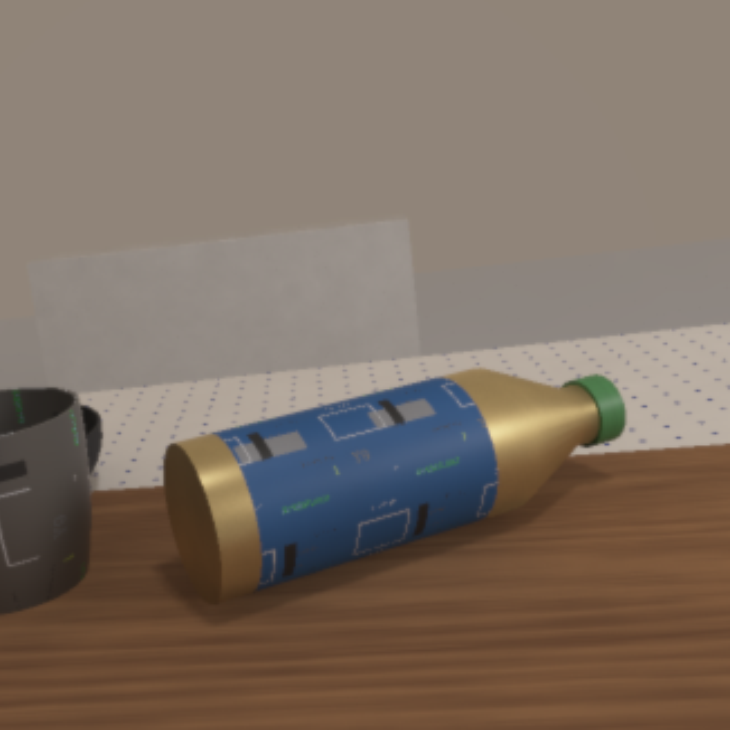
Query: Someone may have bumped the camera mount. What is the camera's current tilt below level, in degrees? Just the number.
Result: 15
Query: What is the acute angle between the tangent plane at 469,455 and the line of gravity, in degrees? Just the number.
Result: 16
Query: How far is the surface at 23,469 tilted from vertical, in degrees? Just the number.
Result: 1
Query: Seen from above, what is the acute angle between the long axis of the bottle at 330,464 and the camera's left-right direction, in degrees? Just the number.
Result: 29
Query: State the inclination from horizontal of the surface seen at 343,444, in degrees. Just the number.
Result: 42
